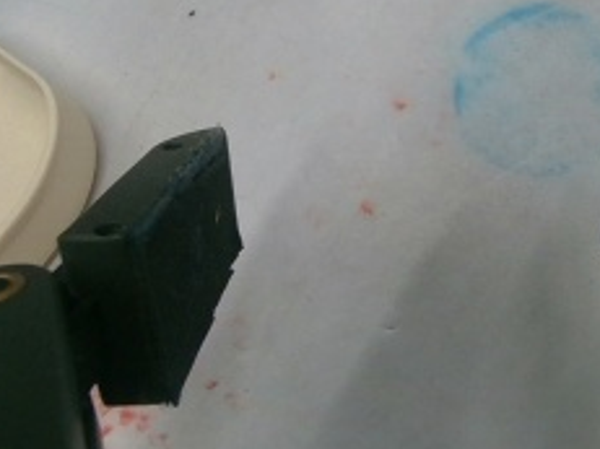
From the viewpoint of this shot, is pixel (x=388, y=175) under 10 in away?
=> yes
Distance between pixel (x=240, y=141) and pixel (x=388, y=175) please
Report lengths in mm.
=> 47
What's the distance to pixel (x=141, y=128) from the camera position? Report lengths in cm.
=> 18.1
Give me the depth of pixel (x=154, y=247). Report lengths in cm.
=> 8.1
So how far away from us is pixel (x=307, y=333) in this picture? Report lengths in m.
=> 0.136
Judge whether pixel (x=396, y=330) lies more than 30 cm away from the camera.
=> no
